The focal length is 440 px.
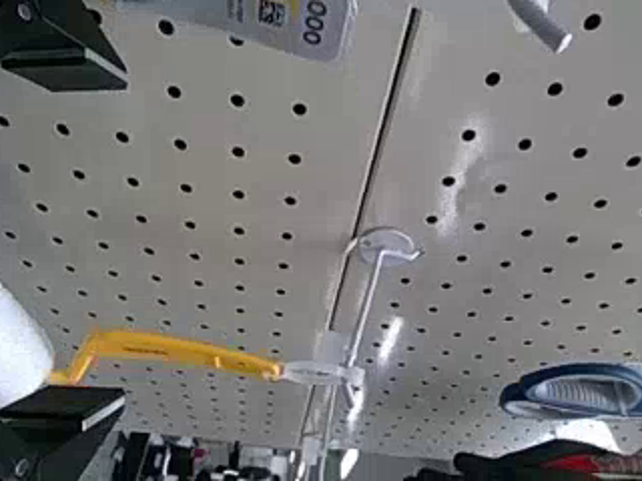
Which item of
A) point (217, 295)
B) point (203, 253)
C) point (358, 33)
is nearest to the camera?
point (358, 33)

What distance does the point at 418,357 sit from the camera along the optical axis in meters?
0.366

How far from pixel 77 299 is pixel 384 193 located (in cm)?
24.6

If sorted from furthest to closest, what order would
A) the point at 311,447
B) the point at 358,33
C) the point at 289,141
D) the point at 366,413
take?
the point at 366,413 → the point at 311,447 → the point at 289,141 → the point at 358,33

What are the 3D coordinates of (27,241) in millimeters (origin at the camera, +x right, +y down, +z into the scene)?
(-188, 1, 281)

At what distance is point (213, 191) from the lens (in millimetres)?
242

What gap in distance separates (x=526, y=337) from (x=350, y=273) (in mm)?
158

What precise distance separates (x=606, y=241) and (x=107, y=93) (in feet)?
0.928

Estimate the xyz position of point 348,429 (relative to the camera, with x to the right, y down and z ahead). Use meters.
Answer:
(0.032, 0.220, 0.501)

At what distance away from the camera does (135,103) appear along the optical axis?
0.205m

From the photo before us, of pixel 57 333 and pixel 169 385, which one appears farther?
pixel 169 385

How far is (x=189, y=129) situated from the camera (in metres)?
0.213

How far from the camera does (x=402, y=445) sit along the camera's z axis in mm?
534

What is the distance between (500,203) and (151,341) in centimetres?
19.3

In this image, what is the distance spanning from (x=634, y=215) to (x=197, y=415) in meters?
0.455

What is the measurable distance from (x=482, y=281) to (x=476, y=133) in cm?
11.8

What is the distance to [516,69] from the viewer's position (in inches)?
7.17

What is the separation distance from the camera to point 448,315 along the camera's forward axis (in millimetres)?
319

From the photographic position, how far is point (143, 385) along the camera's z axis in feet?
1.428

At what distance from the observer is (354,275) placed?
0.292 metres

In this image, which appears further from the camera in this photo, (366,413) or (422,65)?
(366,413)

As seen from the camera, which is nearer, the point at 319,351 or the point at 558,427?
the point at 319,351

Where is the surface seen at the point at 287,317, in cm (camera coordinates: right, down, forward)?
(-2.5, 5.9, 33.2)
